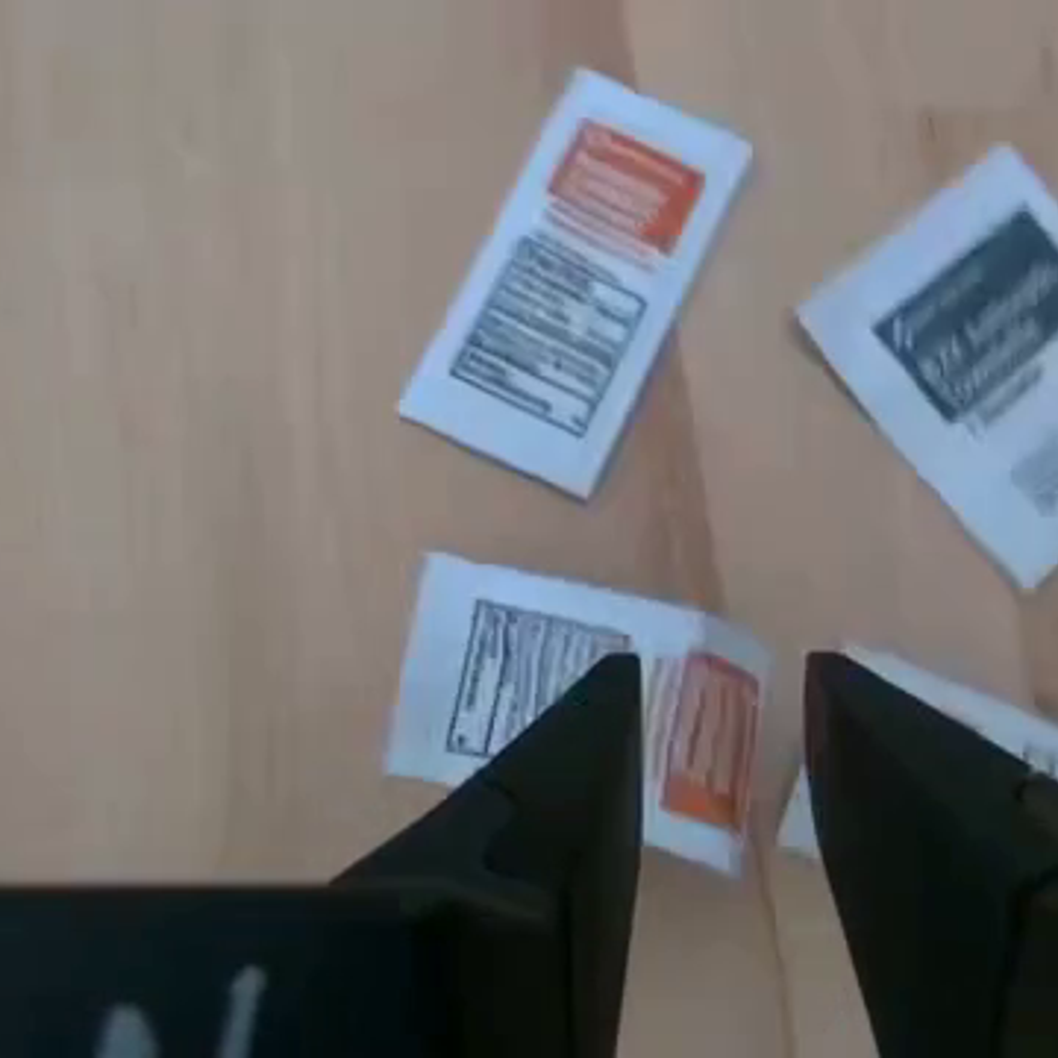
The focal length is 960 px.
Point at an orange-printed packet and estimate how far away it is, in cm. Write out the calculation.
Pixel: (548, 348)
Opposite edges: (491, 238), (672, 324)
Span in the image = sqrt((672 - 491)**2 + (324 - 238)**2) = 200 px
Physical span ~ 3.1 cm
Distance from the camera = focal length * physical span / span in the image = 960 * 3.1 / 200 = 14.9 cm
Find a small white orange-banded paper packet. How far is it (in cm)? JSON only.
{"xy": [512, 630], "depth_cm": 13.8}
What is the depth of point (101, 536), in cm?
13.3
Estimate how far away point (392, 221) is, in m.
0.145
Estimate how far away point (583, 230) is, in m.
0.148
